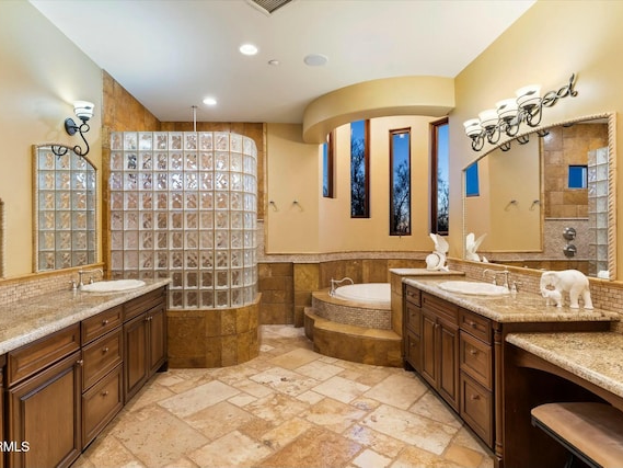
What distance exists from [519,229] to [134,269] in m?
3.24

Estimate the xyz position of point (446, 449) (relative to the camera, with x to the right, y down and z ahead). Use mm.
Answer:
(774, 1244, 1997)

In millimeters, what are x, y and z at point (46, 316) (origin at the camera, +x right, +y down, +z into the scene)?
(-1346, 416, 1693)

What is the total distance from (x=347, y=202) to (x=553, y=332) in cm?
359

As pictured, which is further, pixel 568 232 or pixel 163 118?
pixel 163 118

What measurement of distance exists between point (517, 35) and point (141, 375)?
3733 mm

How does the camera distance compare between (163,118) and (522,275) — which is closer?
(522,275)

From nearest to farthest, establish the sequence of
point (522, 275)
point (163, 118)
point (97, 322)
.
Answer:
point (97, 322) → point (522, 275) → point (163, 118)

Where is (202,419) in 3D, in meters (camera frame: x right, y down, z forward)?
(-0.75, 1.26, 2.30)

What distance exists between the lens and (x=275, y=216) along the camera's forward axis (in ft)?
15.4

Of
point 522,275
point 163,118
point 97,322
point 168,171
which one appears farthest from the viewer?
point 163,118

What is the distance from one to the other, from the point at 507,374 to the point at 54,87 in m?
3.48

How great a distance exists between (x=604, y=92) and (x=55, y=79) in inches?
139

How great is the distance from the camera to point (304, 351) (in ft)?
12.1

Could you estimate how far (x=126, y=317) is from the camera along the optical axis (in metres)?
2.35

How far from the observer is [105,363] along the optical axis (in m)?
2.06

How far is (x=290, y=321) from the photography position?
15.4ft

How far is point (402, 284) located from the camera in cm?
318

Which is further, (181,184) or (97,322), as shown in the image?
(181,184)

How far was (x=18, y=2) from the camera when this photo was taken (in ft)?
6.89

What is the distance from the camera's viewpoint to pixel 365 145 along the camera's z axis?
16.9 ft

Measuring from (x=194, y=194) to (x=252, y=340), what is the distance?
154cm

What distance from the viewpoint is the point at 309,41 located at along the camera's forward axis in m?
2.70
